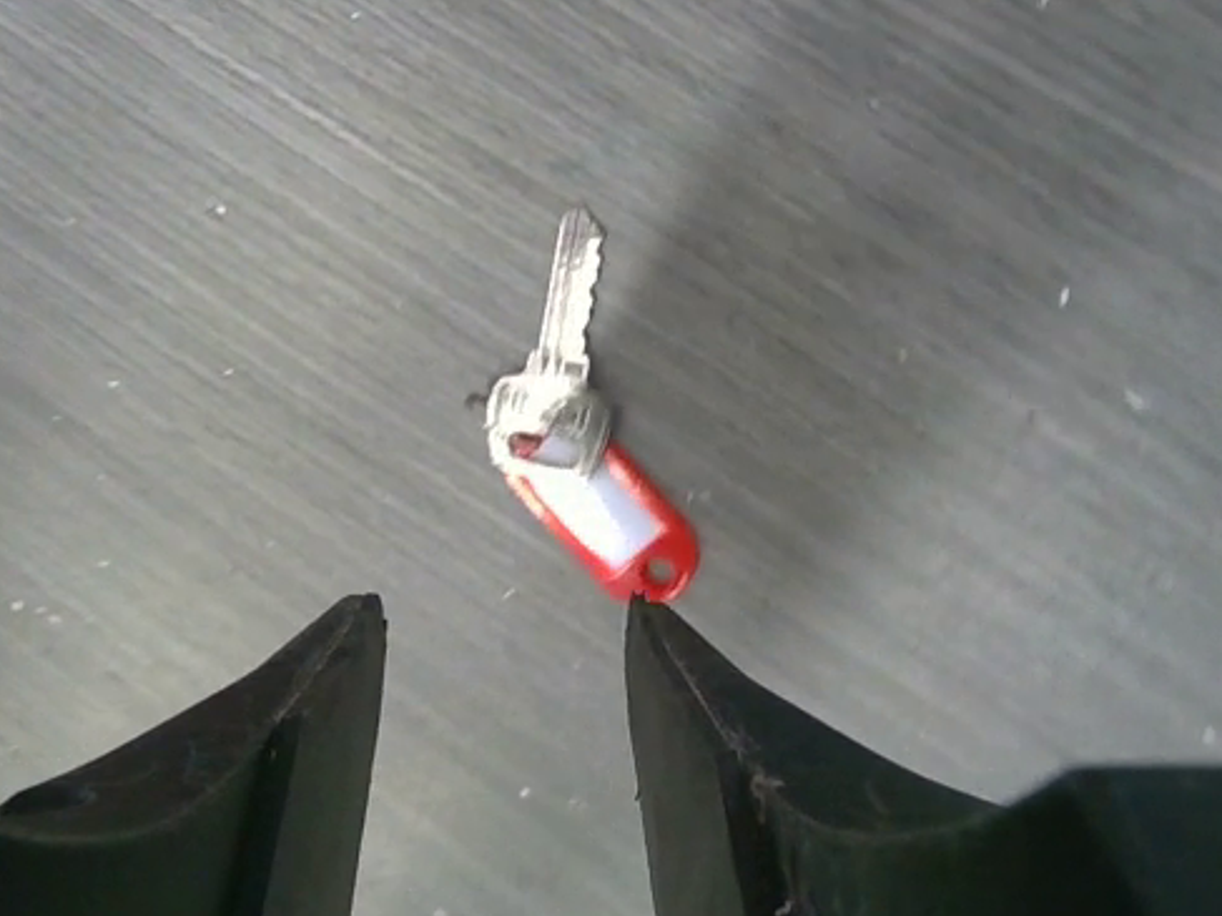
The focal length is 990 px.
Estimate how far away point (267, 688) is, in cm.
10.4
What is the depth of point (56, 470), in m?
0.246
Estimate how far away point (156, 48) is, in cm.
20.0
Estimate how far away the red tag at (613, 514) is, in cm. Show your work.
True size ≈ 2.1 cm
Opposite edges: (576, 551), (646, 483)
Apparent size = √((646 − 576)² + (551 − 483)²) = 98 px
Distance from the camera = focal length × true size ÷ apparent size = 990 × 2.1 ÷ 98 = 21.2 cm
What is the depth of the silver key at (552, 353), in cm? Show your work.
True size ≈ 4.8 cm
Opposite edges: (545, 468), (561, 225)
Apparent size = √((561 − 545)² + (468 − 225)²) = 244 px
Distance from the camera = focal length × true size ÷ apparent size = 990 × 4.8 ÷ 244 = 19.5 cm
